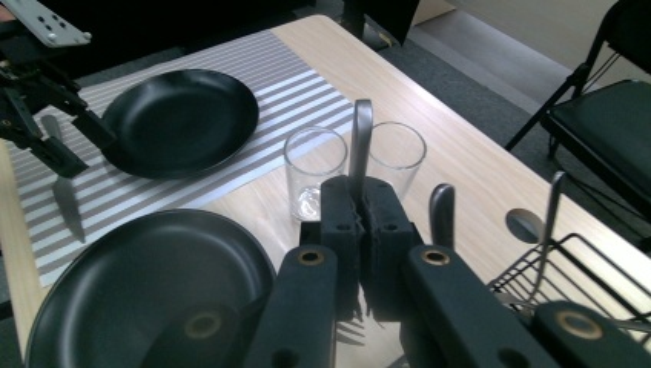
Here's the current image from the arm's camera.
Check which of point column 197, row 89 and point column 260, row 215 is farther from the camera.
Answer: point column 197, row 89
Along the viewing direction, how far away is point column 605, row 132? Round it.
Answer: 0.85 meters
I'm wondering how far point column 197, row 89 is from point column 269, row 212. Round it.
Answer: 0.24 meters
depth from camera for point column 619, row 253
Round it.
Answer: 0.39 meters
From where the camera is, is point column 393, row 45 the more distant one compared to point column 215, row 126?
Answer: yes
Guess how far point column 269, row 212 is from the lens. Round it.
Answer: 0.41 meters
